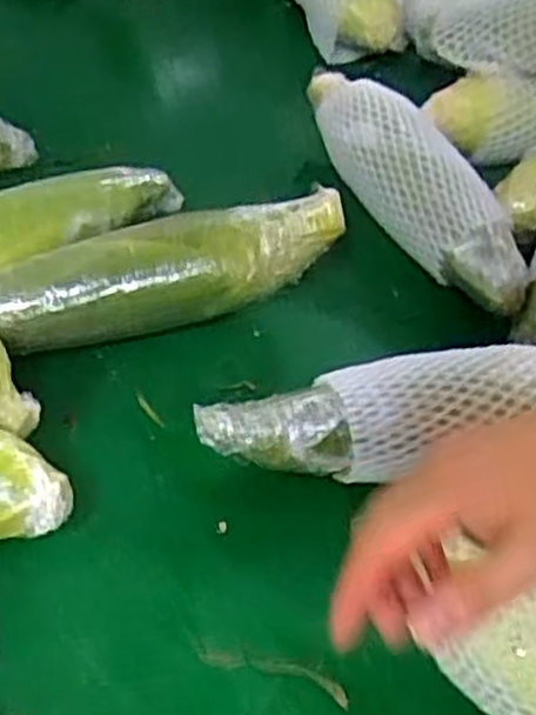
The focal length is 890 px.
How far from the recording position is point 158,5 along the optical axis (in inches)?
37.68

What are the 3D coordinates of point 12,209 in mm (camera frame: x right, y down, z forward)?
(-172, -99, 599)

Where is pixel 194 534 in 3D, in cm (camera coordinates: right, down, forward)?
(-4.4, 10.6, 52.3)

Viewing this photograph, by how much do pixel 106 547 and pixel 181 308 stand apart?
0.561 ft

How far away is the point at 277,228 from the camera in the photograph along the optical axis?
59.3 cm

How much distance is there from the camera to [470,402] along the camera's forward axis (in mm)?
514

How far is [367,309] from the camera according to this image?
0.659 m

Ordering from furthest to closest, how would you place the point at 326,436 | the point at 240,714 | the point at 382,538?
1. the point at 326,436
2. the point at 240,714
3. the point at 382,538

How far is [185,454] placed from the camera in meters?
0.556

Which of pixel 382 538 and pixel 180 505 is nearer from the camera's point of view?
pixel 382 538

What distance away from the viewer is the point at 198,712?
17.76 inches

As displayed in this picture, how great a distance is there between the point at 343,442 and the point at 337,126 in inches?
11.84

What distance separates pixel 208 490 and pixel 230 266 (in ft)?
0.485

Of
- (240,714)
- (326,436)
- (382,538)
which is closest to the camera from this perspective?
(382,538)

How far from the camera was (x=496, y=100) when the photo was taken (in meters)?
0.734

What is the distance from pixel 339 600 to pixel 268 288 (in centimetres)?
29.1

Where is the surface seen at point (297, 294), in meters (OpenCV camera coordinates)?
(0.021, -0.044, 0.648)

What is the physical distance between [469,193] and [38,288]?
0.305 metres

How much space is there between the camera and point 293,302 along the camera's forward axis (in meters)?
0.646

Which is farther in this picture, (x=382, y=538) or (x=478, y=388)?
(x=478, y=388)

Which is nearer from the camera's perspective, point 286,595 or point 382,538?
point 382,538

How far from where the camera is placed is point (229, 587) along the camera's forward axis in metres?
0.501

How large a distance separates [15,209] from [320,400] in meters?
0.249
